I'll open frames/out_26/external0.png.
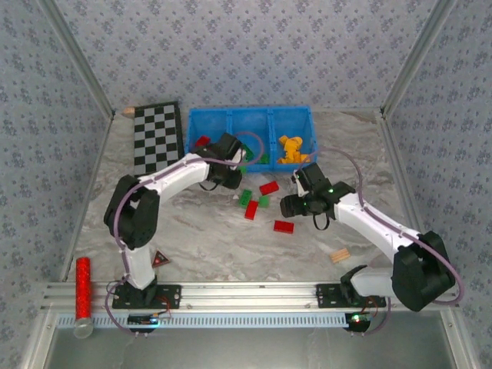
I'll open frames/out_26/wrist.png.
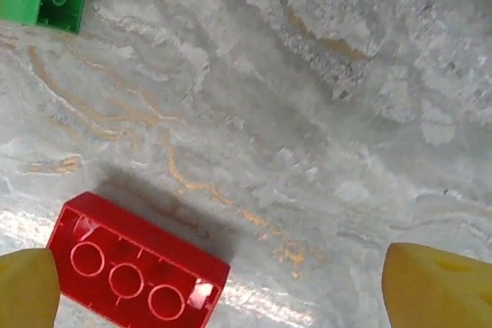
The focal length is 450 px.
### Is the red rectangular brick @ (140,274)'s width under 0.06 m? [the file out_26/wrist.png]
yes

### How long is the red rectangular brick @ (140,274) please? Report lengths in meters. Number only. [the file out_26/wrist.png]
0.064

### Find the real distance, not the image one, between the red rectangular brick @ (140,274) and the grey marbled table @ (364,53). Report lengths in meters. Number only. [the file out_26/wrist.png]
0.113

